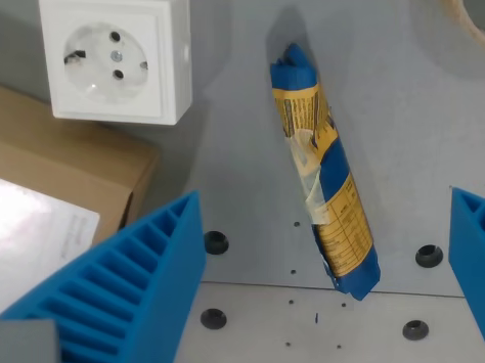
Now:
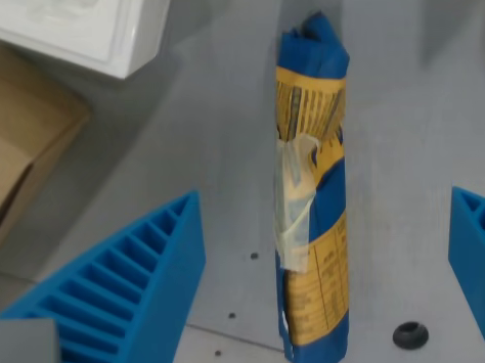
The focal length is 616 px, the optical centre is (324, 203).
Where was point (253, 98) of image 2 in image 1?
[264, 113]
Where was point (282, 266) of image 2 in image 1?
[312, 223]
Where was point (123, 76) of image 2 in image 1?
[173, 123]
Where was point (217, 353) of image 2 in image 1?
[290, 302]
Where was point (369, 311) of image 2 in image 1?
[392, 245]
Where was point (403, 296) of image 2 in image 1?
[414, 227]
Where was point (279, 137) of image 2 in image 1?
[286, 135]
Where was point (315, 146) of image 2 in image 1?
[311, 135]
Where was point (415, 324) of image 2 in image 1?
[432, 247]
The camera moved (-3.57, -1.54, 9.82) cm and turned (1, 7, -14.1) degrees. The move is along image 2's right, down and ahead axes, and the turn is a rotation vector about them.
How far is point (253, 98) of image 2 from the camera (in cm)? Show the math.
Same point in image 1: (264, 113)
Lens distortion: small
With the camera's turn undone = (264, 113) rotated by (-1, -7, 14.1) degrees = (211, 101)
Parallax in x = 211 − 253 = -42 px
Pixels from centre = 211 − 324 = -113 px
Depth = (focal length × move right − pixels from centre × move ahead) / parallax = (616 × (-3.57) − (-113) × 9.82) / (-42) = (-2199.12 − (-1109.66)) / (-42) = -1089.46 / (-42) = 25.9 cm
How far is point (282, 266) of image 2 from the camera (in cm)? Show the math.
Same point in image 1: (312, 223)
Lens distortion: small
With the camera's turn undone = (312, 223) rotated by (-1, -7, 14.1) degrees = (231, 221)
Parallax in x = 231 − 282 = -51 px
Pixels from centre = 231 − 324 = -93 px
Depth = (focal length × move right − pixels from centre × move ahead) / parallax = (616 × (-3.57) − (-93) × 9.82) / (-51) = (-2199.12 − (-913.26)) / (-51) = -1285.86 / (-51) = 25.2 cm
